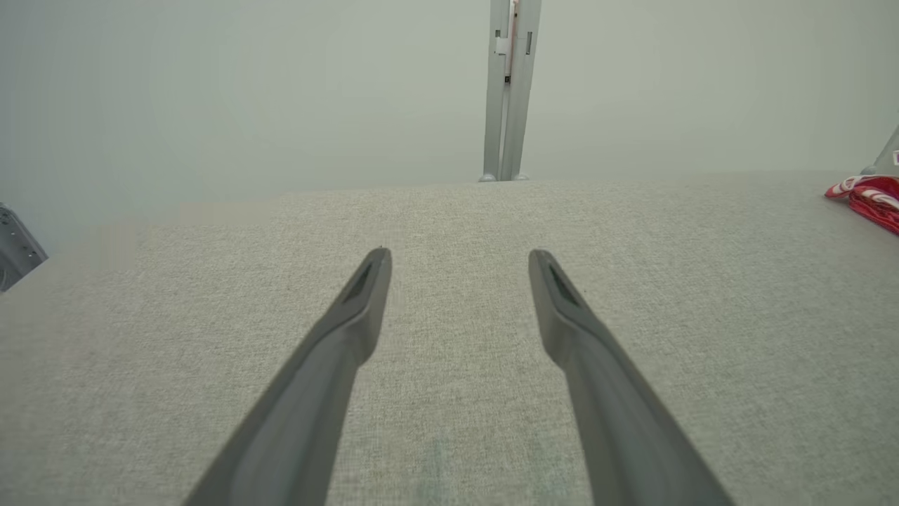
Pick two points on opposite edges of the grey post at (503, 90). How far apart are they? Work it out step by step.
Real span ≈ 8.0 cm
Edges: (486, 89), (529, 92)
Span in pixels = √((529 − 486)² + (92 − 89)²) = 43 px
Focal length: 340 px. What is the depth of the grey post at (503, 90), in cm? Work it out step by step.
Depth = focal length × real span ÷ span in pixels = 340 × 8.0 ÷ 43 = 63.3 cm
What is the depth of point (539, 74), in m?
0.609
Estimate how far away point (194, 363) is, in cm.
19.7
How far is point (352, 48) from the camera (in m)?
0.564
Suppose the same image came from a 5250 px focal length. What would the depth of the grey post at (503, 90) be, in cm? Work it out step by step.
Depth = focal length × real span ÷ span in pixels = 5250 × 8.0 ÷ 43 = 976.7 cm
